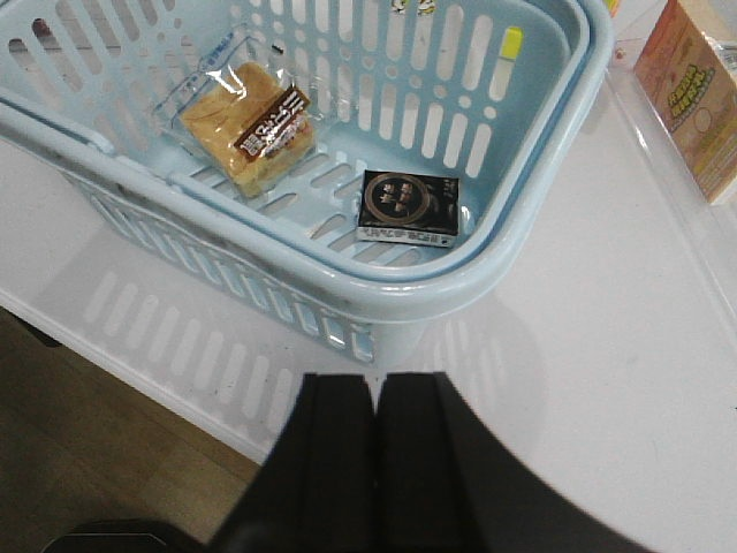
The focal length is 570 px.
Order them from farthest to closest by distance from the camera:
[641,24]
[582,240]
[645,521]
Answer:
1. [641,24]
2. [582,240]
3. [645,521]

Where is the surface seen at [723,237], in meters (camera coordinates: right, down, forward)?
(0.280, -0.020, 0.446)

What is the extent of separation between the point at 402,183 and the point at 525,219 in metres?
0.207

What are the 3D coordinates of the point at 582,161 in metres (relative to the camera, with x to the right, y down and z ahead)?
(0.184, -0.086, 0.482)

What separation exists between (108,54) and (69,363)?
3.430ft

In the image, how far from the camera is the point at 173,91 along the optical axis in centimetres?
42.6

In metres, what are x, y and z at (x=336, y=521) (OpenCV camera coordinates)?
(-0.004, 0.032, 0.072)

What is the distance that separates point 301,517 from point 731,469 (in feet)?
1.272

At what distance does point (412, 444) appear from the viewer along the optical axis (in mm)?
89

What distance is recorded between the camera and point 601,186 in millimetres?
470

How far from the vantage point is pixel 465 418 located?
0.304ft

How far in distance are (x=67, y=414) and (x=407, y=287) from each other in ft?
3.957

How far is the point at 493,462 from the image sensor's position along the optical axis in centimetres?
8.0

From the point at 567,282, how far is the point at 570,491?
5.80 inches

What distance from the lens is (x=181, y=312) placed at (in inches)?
16.26

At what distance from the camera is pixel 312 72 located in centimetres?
44.4

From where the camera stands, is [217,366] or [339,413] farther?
[217,366]

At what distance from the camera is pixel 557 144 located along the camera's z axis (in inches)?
9.78

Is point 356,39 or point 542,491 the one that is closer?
point 542,491

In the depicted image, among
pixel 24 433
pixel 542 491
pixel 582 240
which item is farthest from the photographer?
pixel 24 433

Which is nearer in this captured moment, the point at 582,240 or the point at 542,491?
the point at 542,491

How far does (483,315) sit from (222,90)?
254mm

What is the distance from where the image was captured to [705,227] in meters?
0.450
